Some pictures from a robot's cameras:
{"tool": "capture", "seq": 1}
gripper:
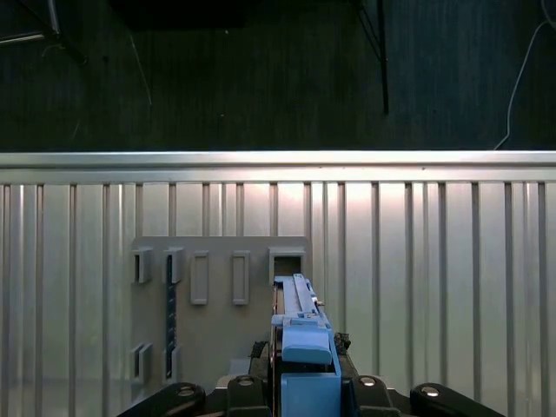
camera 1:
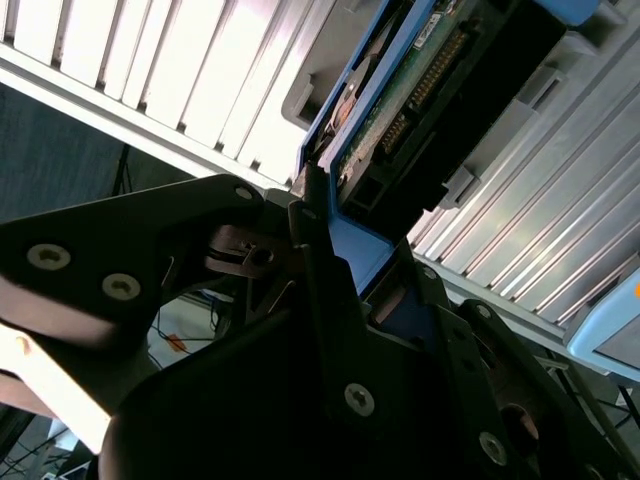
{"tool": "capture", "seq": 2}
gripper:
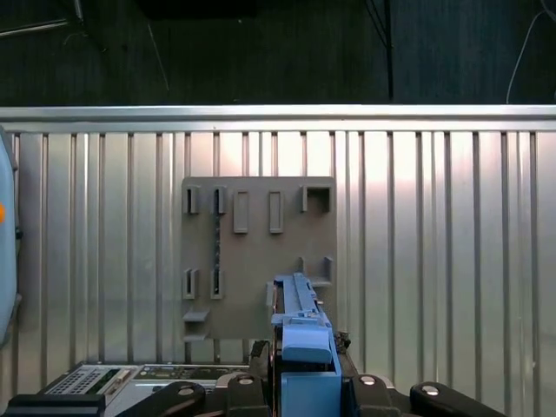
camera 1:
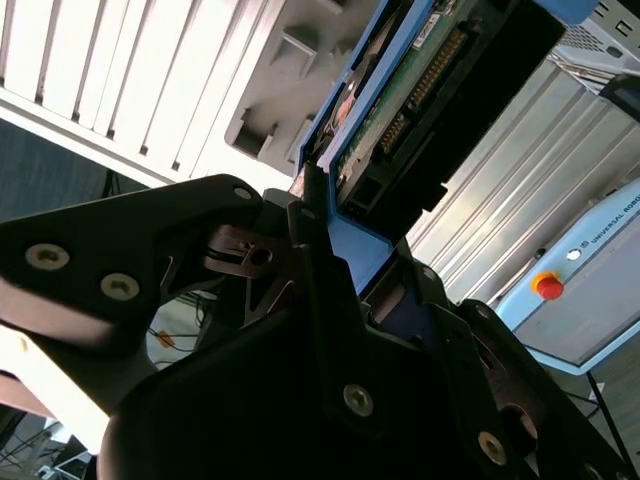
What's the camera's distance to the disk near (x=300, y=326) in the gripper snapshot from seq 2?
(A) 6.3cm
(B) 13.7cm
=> (B)
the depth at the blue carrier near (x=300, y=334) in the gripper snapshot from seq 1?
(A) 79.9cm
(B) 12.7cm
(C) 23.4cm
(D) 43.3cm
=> (B)
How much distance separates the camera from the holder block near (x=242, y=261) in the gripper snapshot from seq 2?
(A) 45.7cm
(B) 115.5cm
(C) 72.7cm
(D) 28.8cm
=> (A)
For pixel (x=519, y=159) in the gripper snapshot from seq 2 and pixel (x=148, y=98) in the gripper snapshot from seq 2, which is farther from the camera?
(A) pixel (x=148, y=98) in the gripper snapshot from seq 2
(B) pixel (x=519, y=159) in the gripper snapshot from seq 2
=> (A)
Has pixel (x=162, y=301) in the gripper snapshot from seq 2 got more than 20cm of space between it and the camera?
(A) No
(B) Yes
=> (B)
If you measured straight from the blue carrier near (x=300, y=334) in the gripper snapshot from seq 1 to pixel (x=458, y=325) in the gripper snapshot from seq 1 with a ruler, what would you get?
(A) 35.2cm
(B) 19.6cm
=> (A)
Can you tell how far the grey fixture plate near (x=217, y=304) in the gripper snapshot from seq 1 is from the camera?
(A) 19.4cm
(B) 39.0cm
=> (B)
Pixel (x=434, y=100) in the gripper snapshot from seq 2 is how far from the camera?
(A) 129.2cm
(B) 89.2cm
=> (A)
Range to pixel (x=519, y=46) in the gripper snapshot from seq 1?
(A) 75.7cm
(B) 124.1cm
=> (B)
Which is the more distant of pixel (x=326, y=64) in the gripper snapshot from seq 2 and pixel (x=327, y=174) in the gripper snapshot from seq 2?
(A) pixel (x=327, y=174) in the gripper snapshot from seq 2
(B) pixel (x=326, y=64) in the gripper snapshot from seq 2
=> (B)
